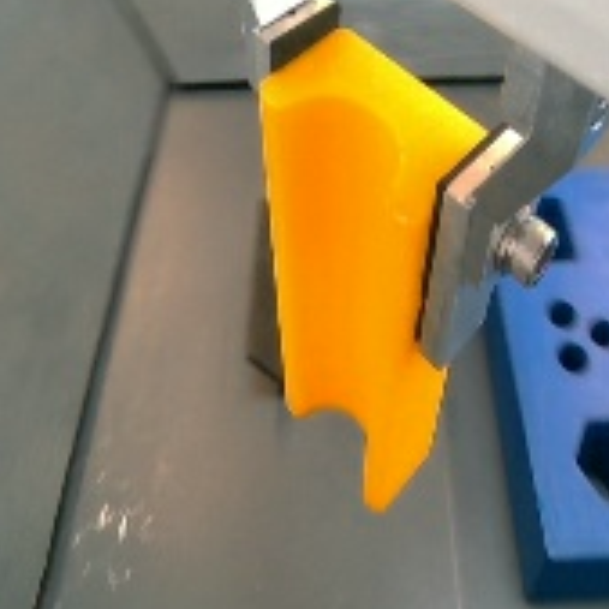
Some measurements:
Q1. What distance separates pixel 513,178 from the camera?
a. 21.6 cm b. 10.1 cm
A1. b.

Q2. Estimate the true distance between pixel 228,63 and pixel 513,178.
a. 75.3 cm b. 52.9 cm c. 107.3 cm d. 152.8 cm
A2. b.

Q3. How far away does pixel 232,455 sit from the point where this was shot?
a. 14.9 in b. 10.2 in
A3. a.

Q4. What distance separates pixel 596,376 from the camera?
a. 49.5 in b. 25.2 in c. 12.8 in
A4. c.

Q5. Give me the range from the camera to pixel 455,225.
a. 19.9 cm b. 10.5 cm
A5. b.

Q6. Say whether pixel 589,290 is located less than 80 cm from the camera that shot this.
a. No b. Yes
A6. b.

